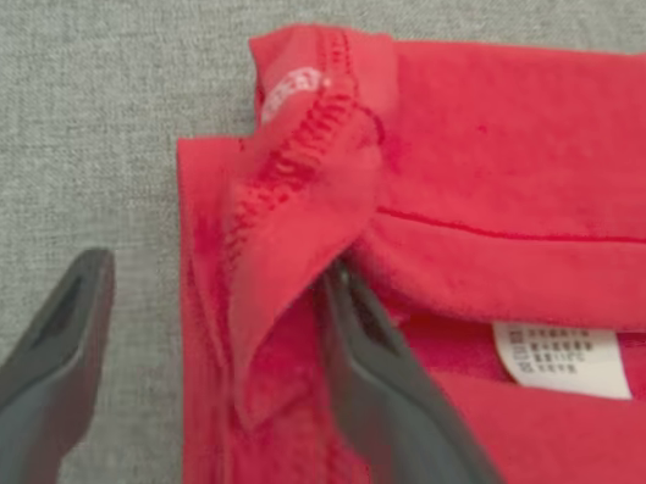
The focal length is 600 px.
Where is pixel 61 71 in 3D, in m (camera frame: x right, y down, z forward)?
(-0.062, -0.041, 0.133)

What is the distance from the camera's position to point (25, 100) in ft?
0.424

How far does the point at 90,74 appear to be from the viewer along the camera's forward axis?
5.29 inches

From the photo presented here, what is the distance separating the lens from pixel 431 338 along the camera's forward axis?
0.127 meters

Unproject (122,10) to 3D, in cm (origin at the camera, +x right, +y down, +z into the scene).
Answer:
(-4.9, -5.8, 14.2)

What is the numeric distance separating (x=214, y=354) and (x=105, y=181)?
0.155 ft

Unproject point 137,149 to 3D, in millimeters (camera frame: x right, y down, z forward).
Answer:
(-42, -21, 131)

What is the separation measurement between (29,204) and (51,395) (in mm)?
67

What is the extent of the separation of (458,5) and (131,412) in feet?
0.417

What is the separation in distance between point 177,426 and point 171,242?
0.127ft

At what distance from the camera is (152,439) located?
0.116 m

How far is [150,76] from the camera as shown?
13.7 centimetres

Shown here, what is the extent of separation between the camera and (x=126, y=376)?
0.385 feet

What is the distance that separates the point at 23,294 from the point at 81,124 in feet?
0.136

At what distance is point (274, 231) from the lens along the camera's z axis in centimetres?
9.3

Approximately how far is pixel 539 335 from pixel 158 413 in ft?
0.261

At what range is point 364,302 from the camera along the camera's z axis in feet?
0.319

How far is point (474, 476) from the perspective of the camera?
7.3 centimetres
